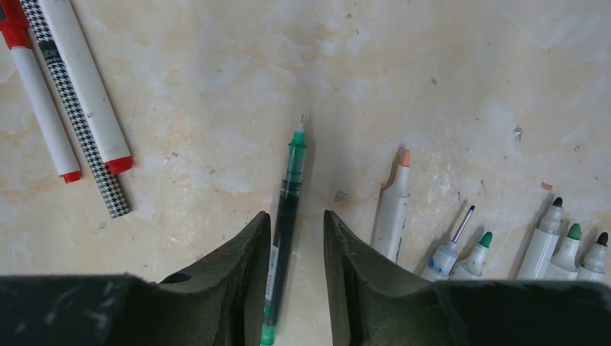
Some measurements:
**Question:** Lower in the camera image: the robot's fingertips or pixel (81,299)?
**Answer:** pixel (81,299)

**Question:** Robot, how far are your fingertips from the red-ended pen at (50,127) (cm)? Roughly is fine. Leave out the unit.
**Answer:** 14

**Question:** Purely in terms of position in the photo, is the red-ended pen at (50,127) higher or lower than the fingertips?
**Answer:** higher

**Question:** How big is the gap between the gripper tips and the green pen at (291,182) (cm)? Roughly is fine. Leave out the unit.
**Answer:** 2

